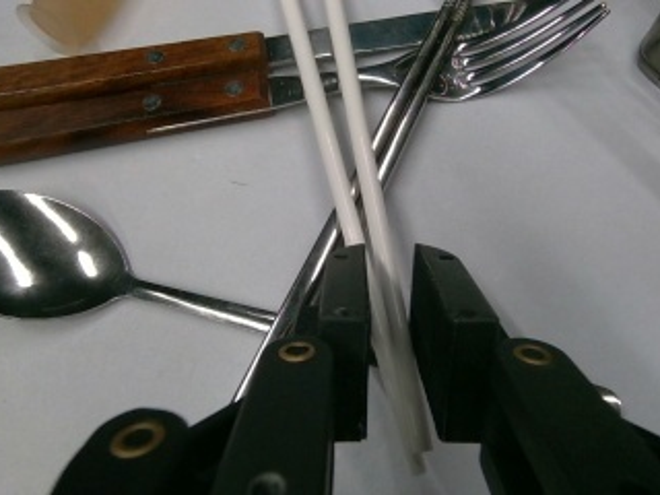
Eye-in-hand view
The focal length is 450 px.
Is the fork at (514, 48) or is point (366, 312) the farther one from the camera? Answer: fork at (514, 48)
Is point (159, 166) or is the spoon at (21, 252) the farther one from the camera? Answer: point (159, 166)
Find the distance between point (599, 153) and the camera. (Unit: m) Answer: 0.131
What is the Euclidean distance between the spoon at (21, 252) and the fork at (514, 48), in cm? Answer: 16.1
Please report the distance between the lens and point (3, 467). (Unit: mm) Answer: 115
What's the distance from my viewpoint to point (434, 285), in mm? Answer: 81
